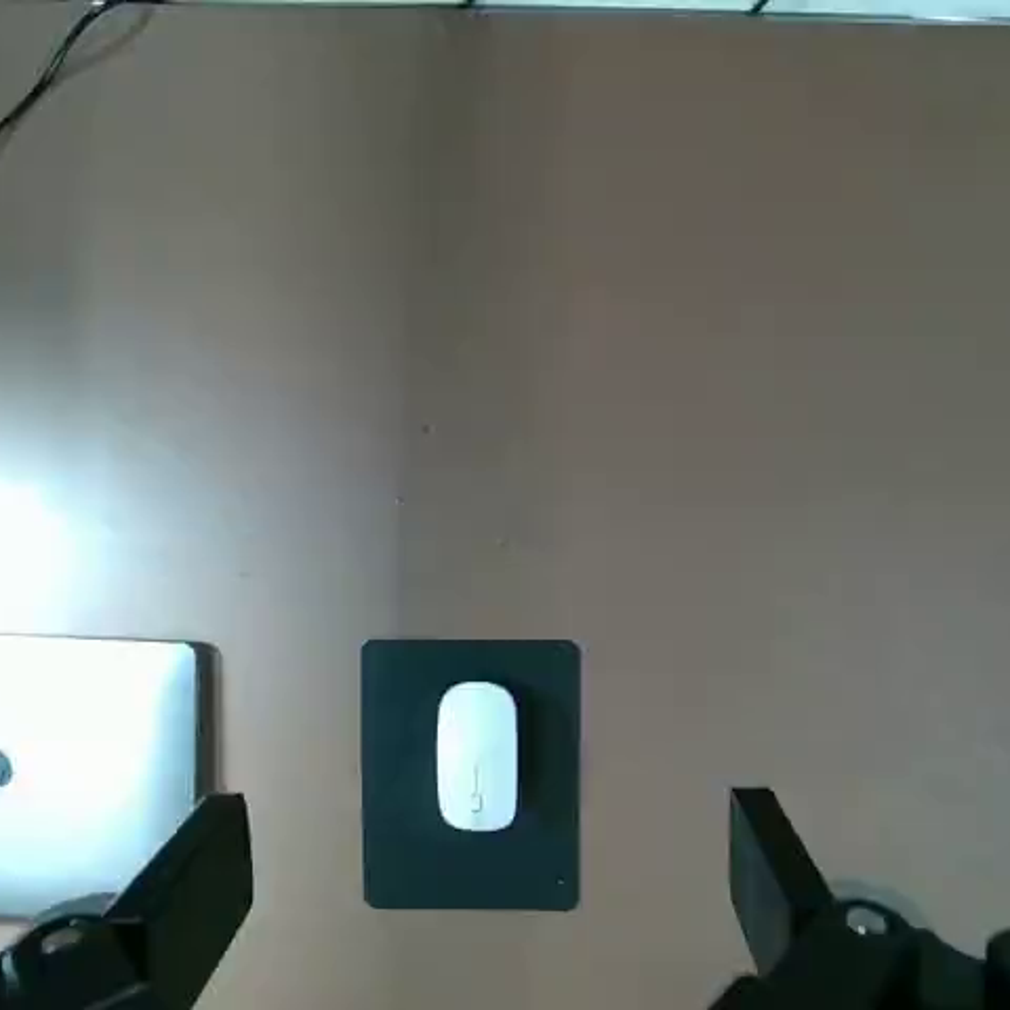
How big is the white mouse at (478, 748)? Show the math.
Physical span ≈ 10.7 cm
Opposite edges: (478, 682), (478, 830)
Span in the image = 830 − 682 = 148 px
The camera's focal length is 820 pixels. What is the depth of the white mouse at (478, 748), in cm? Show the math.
Distance = focal length × physical span ÷ span in the image = 820 × 10.7 ÷ 148 = 59.3 cm
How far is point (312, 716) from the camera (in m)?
0.614
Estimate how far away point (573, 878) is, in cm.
61.5
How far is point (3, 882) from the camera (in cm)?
62.0
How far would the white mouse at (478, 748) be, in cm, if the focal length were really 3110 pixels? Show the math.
Distance = focal length × physical span ÷ span in the image = 3110 × 10.7 ÷ 148 = 224.8 cm
